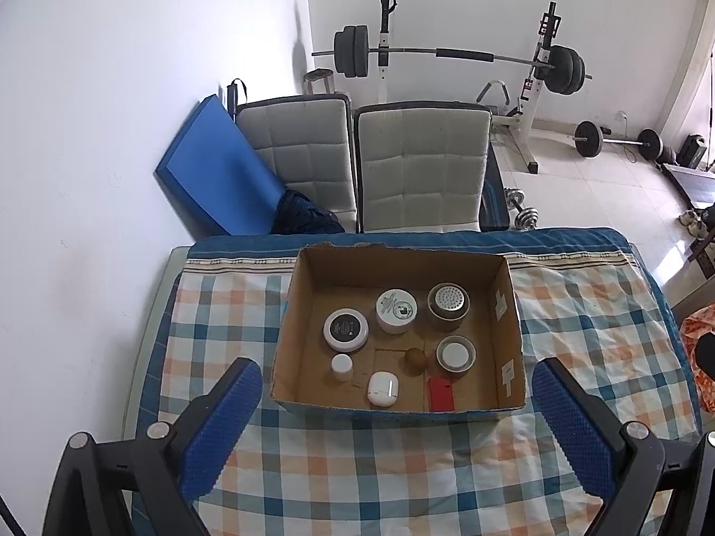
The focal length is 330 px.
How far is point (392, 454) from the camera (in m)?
0.429
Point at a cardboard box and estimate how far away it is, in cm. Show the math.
Position in the image: (331, 277)
Endpoints: (397, 413), (407, 249)
Size in the image = sqrt((407 - 397)^2 + (413 - 249)^2) = 164 px
Real size ≈ 25.9 cm
Distance from the camera = focal length * real size / size in the image = 330 * 25.9 / 164 = 52.1 cm
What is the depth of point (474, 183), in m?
1.001
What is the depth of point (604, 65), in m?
1.778
